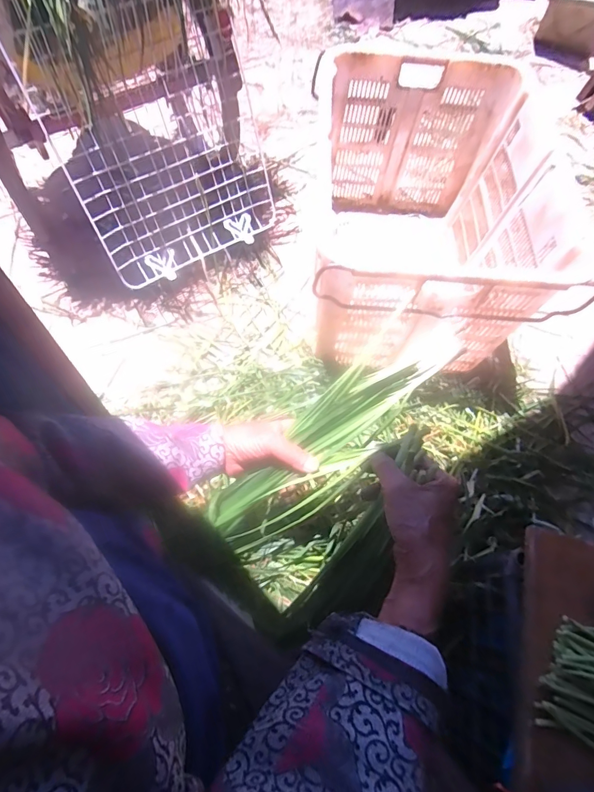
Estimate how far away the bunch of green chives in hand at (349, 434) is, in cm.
44.2
